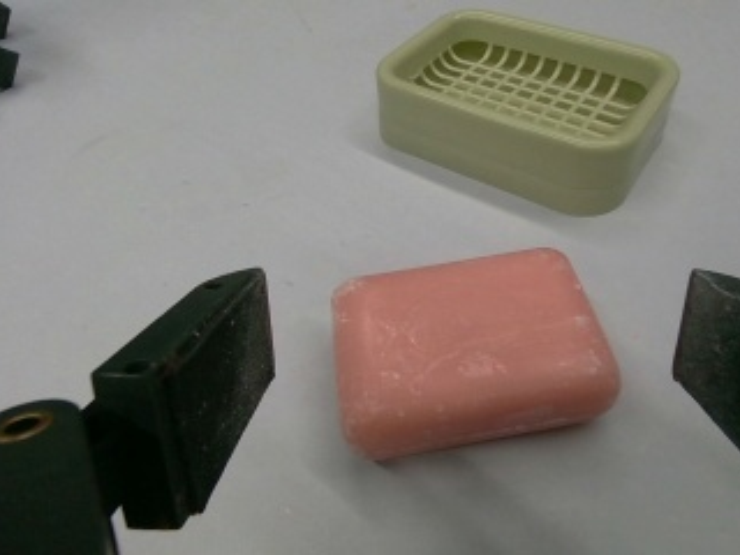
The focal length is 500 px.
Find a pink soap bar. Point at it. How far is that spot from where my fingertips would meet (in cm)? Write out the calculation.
Where the fingertips would meet: pixel (471, 306), depth ≈ 11.2 cm
Pink soap bar: pixel (475, 348), depth ≈ 13.7 cm
Forward = object depth - fingertip depth = 13.7 - 11.2 = 2.5 cm
Right of the fingertips ≈ 0.3 cm
Down from the fingertips ≈ 1.3 cm
Distance = sqrt(forward^2 + right^2 + down^2) = sqrt(2.5^2 + 0.3^2 + 1.3^2) = 2.8 cm
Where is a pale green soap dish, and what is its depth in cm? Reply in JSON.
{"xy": [528, 105], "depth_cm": 23.2}
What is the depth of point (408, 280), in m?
0.153
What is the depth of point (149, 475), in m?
0.065
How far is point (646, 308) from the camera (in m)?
0.177
